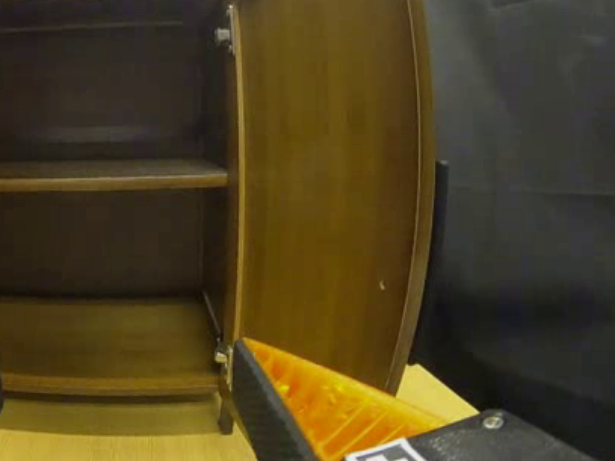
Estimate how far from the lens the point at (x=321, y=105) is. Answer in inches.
About 12 inches.

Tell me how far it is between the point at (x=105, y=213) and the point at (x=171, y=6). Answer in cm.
Best guess: 41 centimetres.

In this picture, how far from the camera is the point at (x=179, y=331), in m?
I'd say 0.67 metres.

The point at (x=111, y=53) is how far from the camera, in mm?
Estimated at 671 millimetres.

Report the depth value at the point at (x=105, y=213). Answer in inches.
Looks like 30 inches.

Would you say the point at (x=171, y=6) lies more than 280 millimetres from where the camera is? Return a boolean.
true

